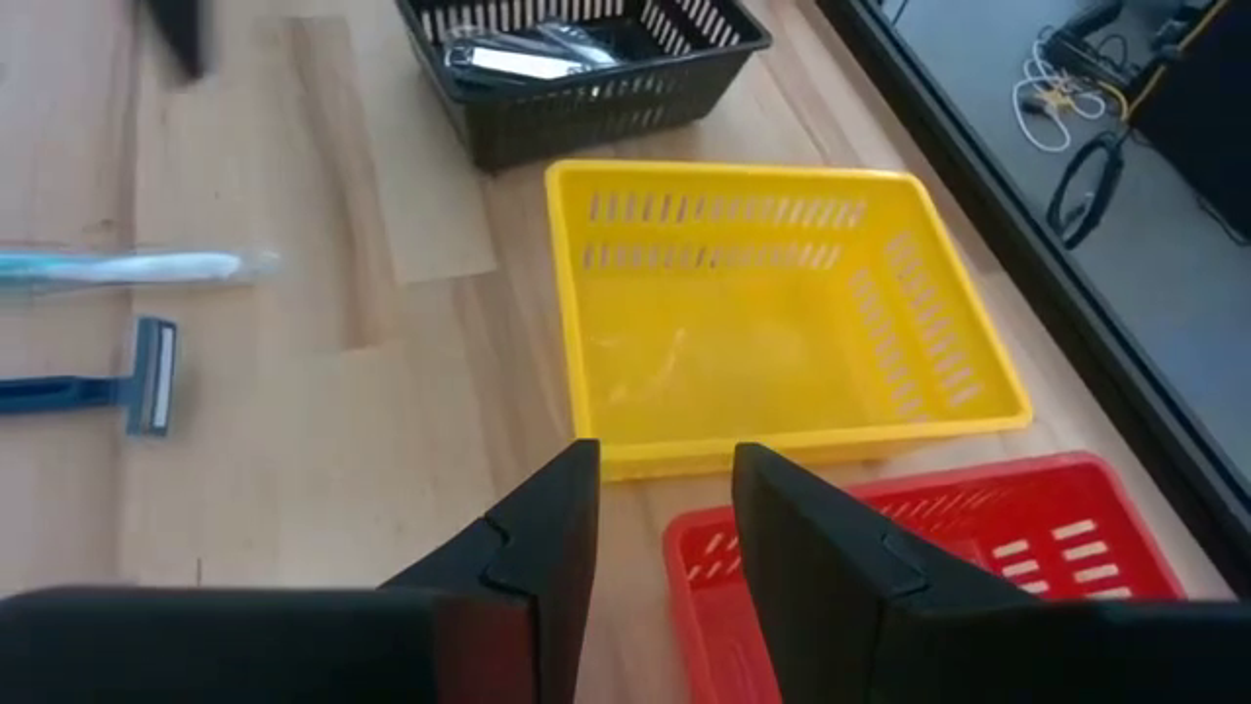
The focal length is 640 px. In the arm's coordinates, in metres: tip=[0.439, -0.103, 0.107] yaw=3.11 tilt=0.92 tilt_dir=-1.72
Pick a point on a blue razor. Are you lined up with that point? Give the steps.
Blue razor: at (42, 394)
Going straight down, the gripper lands at: (594, 599)
Error right in the picture ≈ -0.185 m
Error up in the picture ≈ 0.054 m
Picture right, in the arm's axes = (cos(yaw), sin(yaw)) = (cos(3.11), sin(3.11)) = (-1.000, 0.032)
Picture up, in the arm's axes = (-sin(yaw), cos(yaw)) = (-0.032, -1.000)
Move = error right × picture right + error up × picture up = -0.185 × (-1.000, 0.032) + 0.054 × (-0.032, -1.000) = (0.183, -0.060) m
New position = tip + move = (0.439, -0.103) + (0.183, -0.060) = (0.622, -0.163) m
Length of the move = √(0.183² + (-0.060)²) = 0.193 m
Lined up (within 0.02 m)? 0.193 ≥ 0.02, so no
